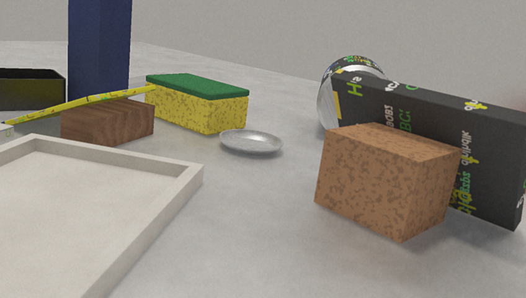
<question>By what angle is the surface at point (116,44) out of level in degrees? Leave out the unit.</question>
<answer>90</answer>
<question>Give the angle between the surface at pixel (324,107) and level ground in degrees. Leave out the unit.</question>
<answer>90</answer>
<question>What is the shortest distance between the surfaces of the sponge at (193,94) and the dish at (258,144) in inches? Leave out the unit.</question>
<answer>0.6</answer>
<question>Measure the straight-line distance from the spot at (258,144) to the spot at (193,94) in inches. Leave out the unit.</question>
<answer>2.9</answer>
